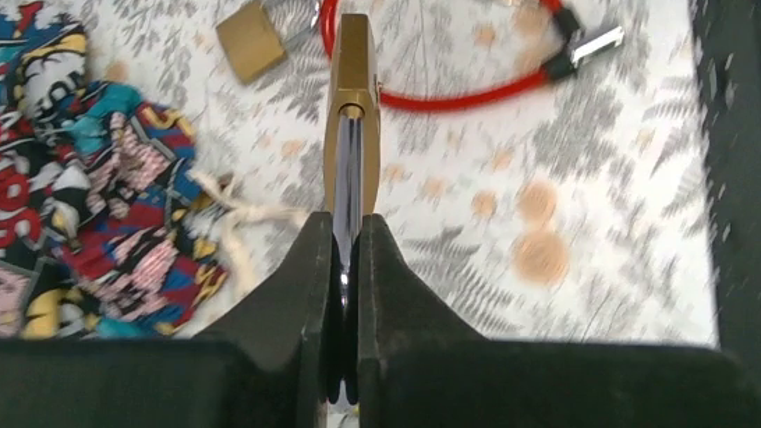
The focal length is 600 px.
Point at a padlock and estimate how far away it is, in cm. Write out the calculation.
Location: (255, 49)
Edge pixels: (255, 0), (288, 51)
Size in pixels = sqrt((288 - 255)^2 + (51 - 0)^2) = 61 px
Physical size ≈ 5.6 cm
Distance from the camera = focal length * physical size / size in pixels = 600 * 5.6 / 61 = 55.1 cm
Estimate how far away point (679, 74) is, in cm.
43.8
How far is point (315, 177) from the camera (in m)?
0.515
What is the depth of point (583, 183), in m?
0.445
